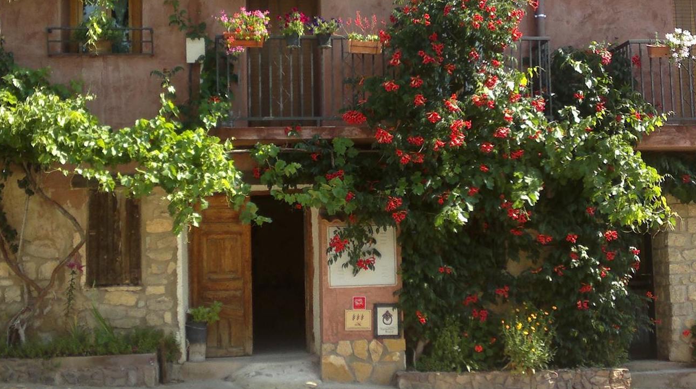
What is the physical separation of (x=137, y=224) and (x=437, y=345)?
13.2 feet

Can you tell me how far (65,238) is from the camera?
10.1m

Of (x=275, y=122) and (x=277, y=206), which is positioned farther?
(x=277, y=206)

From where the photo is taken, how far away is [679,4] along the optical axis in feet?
38.2

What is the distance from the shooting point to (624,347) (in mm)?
10276

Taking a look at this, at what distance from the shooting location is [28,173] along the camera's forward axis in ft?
31.1

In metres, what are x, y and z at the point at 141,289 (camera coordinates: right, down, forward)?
(-2.57, 1.18, 10.10)

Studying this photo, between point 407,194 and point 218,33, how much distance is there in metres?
3.26

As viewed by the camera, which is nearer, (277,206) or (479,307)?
(479,307)

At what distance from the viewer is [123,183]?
8415 millimetres

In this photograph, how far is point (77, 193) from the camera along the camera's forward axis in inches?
398

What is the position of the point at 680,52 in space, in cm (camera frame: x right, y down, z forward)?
(423, -181, 1032)

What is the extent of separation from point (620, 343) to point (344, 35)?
17.2ft

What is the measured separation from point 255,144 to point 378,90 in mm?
1662

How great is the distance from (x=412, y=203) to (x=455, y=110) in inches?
52.6

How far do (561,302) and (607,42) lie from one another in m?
3.65

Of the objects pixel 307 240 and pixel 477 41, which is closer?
pixel 477 41

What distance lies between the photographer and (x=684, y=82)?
11401 millimetres

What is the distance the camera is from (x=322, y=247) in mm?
10120

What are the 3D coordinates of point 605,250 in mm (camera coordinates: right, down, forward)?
(3211, 692, 10173)

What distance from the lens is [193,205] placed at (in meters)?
9.09
